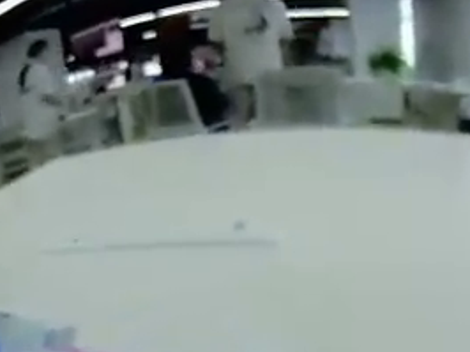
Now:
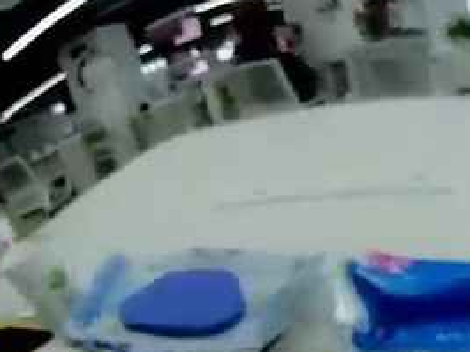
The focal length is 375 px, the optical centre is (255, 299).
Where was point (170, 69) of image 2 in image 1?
[94, 80]
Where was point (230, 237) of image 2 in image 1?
[27, 293]
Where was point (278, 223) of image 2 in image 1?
[73, 279]
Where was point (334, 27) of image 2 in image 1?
[259, 50]
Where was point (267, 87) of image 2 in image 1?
[174, 108]
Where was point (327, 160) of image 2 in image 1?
[164, 199]
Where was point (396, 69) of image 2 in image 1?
[307, 98]
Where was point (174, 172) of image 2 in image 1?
[30, 203]
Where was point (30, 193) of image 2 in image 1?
out of view
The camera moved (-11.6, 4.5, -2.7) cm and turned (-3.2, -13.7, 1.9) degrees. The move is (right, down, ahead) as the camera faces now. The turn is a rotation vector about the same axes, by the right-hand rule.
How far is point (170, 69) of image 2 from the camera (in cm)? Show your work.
In image 1: (94, 80)
Lens distortion: too large to triangulate
Estimated depth ≈ 300.8 cm
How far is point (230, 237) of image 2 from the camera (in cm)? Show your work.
In image 1: (27, 293)
Lens distortion: too large to triangulate
Estimated depth ≈ 38.6 cm
